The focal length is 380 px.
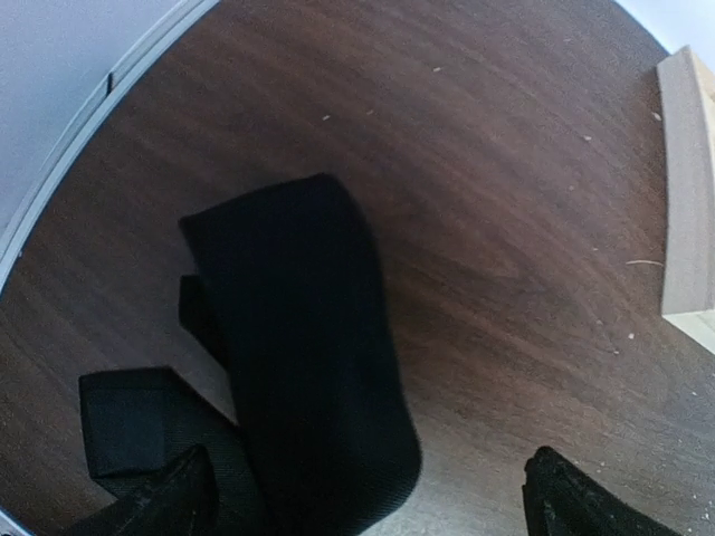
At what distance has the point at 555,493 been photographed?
0.250 ft

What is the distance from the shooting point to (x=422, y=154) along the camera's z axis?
0.205 m

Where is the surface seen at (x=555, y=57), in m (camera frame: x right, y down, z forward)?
(0.158, -0.186, 0.251)

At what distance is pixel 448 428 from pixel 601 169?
219 mm

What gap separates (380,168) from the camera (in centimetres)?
19.7

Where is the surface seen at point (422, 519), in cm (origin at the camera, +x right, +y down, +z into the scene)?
(3.0, 13.1, 17.5)

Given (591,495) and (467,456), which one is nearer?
(591,495)

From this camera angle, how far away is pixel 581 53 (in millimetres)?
263

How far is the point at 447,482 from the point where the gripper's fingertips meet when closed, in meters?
0.113

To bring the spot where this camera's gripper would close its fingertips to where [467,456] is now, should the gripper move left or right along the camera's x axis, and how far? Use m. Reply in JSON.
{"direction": "right", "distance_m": 0.054}

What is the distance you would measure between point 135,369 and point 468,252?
0.183 m

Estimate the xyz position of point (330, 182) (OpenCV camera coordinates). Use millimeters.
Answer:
(-12, -31, 118)

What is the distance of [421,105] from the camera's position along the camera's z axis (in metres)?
0.210

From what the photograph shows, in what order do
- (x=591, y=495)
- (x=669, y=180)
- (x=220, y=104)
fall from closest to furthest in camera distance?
(x=591, y=495), (x=220, y=104), (x=669, y=180)

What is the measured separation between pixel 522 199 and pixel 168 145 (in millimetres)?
208

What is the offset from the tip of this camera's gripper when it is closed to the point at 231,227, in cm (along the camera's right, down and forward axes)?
(-4.1, -6.8, 1.1)

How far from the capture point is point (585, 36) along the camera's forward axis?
0.272 metres

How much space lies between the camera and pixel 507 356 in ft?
0.653

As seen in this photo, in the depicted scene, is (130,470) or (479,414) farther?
(479,414)

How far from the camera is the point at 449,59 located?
22.2 centimetres

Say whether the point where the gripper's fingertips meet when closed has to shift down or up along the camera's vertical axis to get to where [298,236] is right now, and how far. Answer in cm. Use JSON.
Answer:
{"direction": "up", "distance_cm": 6.6}

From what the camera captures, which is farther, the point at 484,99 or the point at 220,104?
the point at 484,99

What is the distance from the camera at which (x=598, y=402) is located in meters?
0.211

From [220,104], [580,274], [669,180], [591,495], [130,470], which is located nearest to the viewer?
[591,495]

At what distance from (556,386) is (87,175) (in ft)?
0.975

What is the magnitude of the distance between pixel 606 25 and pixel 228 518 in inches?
21.03

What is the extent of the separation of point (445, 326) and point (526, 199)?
9.8 cm
